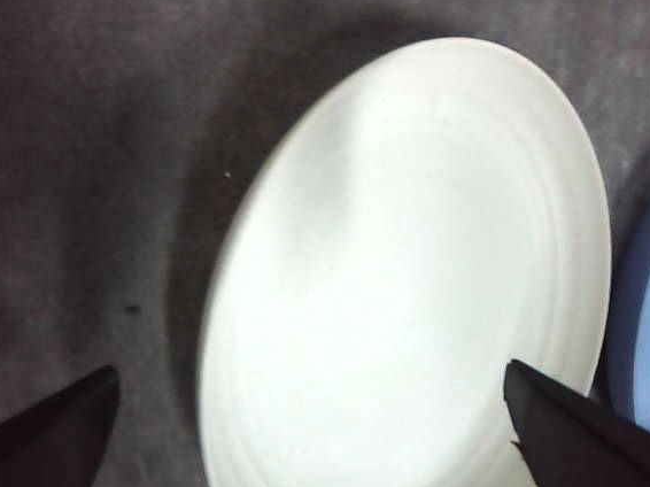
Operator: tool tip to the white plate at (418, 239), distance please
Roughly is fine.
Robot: 10 cm
